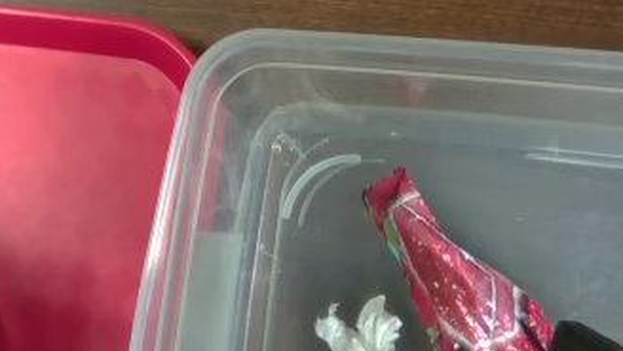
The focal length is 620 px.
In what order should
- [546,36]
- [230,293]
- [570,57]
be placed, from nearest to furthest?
[570,57], [230,293], [546,36]

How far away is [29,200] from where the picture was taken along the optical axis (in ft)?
0.832

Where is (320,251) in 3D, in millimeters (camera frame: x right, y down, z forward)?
(3, 29, 246)

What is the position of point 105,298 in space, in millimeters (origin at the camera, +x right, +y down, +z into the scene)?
(-85, 50, 250)

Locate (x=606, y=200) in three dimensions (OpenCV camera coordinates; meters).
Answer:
(0.110, 0.009, 0.244)

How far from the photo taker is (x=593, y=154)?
0.245 meters

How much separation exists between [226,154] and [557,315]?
0.475ft

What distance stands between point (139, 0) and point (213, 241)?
0.457ft

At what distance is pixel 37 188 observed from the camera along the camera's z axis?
0.833ft

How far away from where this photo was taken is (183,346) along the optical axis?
15.3cm

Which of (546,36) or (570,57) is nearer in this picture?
(570,57)

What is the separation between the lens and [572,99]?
17.0cm

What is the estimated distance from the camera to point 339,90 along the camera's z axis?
0.176 metres

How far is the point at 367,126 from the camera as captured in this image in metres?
0.244

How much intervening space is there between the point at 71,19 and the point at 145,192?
3.09 inches

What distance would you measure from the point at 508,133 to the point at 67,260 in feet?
0.603

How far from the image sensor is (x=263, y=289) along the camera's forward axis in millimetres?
245

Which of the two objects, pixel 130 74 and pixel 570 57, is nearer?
pixel 570 57

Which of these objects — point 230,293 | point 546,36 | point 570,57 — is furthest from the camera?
point 546,36

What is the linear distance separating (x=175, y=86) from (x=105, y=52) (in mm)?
35

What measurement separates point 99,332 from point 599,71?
0.666ft

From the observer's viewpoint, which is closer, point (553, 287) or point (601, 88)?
point (601, 88)

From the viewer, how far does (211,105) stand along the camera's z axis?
0.154m
